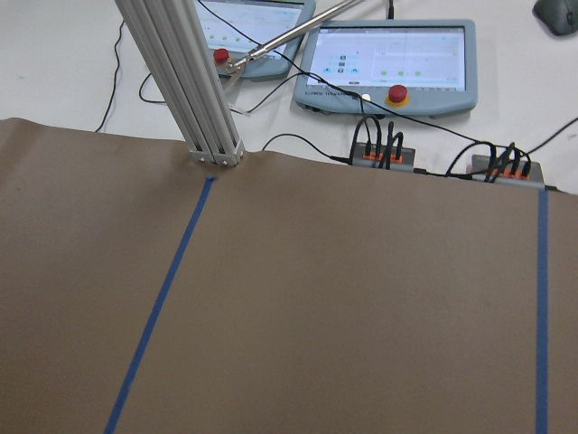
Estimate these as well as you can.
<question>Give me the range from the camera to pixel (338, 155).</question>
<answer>around 26.4 inches</answer>
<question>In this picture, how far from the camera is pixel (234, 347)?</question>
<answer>around 17.3 inches</answer>
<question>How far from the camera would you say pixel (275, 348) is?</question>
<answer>around 17.1 inches</answer>
